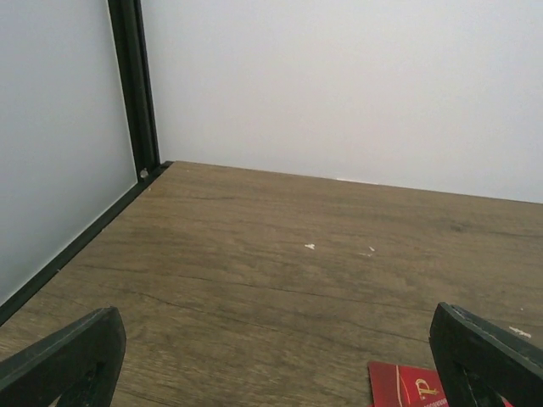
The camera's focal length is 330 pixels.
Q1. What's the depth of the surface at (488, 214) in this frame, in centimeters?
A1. 42.0 centimeters

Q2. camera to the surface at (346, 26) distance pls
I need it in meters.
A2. 0.401 meters

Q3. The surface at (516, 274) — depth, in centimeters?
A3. 32.0 centimeters

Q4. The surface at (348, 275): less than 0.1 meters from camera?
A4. Nope

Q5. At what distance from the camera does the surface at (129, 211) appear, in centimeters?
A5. 37.6 centimeters

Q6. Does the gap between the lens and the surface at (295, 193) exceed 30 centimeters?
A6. Yep

